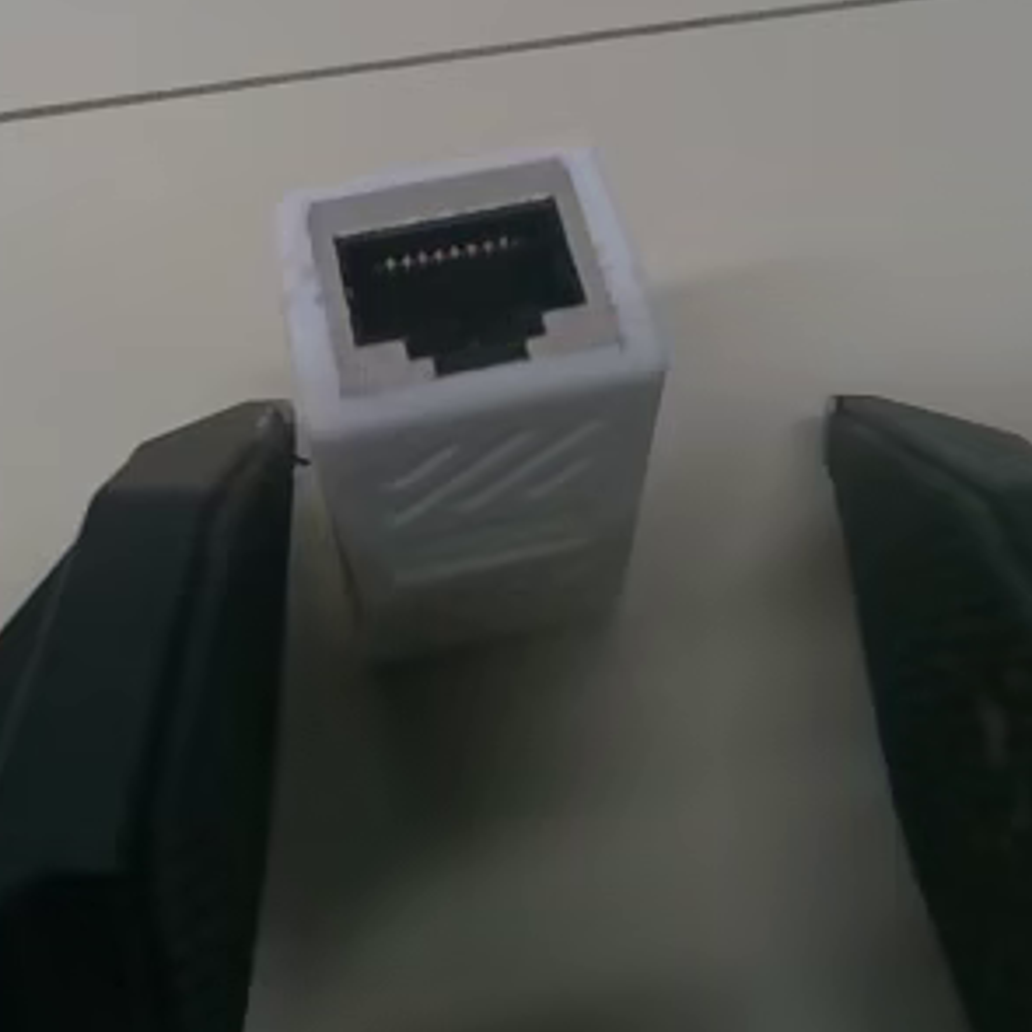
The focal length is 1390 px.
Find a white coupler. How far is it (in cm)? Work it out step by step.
Position in the image: (474, 407)
Edge pixels: (303, 438), (661, 355)
Size in the image = √((661 - 303)² + (438 - 355)²) = 367 px
Real size ≈ 2.1 cm
Distance = focal length × real size / size in the image = 1390 × 2.1 / 367 = 8.0 cm
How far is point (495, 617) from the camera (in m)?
0.10
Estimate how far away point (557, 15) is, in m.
0.14
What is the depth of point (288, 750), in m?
0.10
